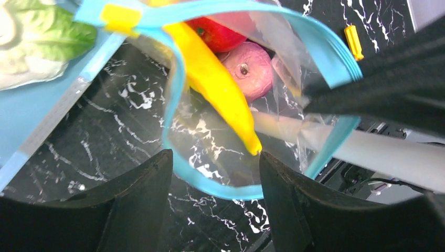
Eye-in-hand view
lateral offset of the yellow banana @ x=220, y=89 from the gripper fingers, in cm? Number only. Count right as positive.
0.5
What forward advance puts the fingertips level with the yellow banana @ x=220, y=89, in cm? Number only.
9.3
